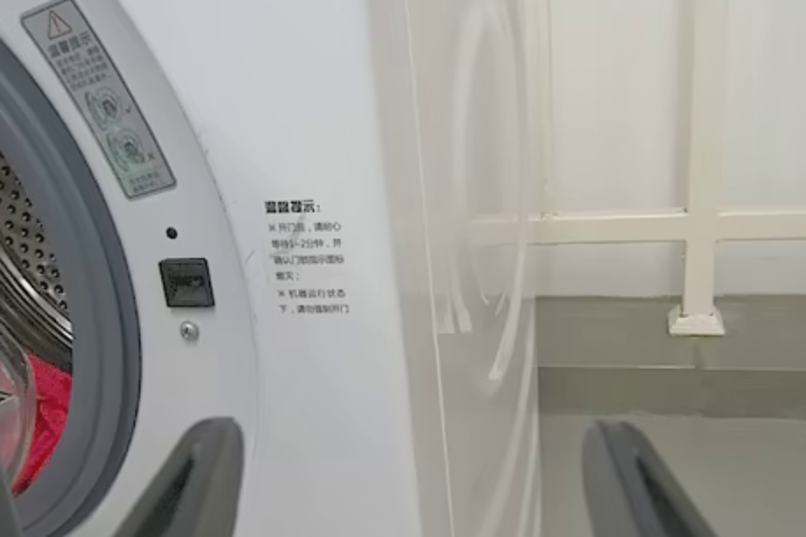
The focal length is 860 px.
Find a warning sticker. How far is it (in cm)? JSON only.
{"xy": [78, 57], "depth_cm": 33.2}
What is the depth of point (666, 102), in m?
1.04
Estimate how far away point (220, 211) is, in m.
0.34
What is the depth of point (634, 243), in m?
1.06
